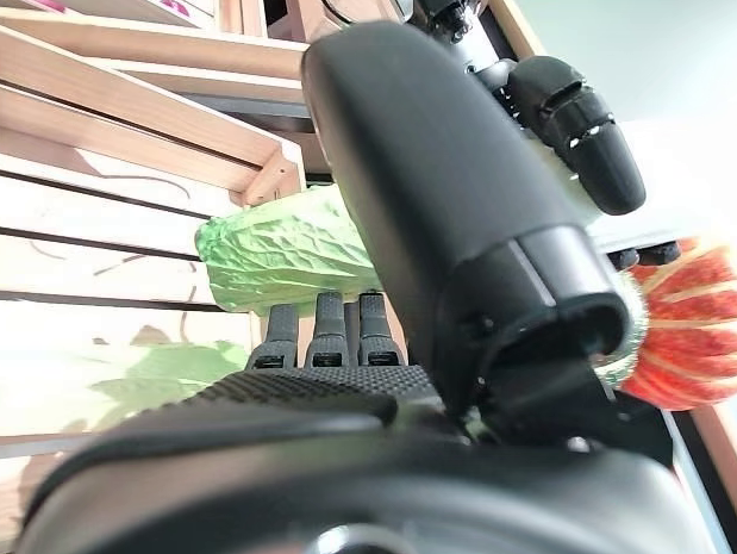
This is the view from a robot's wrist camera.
**Question:** Depth-wise, which is further back, the spot at pixel <549, 98> or the spot at pixel <559, 307>?
**Answer:** The spot at pixel <549, 98>

**Question:** camera distance: the spot at pixel <55, 398> less than the spot at pixel <619, 166>?
**Answer:** No

**Question:** What is the distance between the camera and the spot at pixel <685, 165>?
**Answer:** About 0.194 m

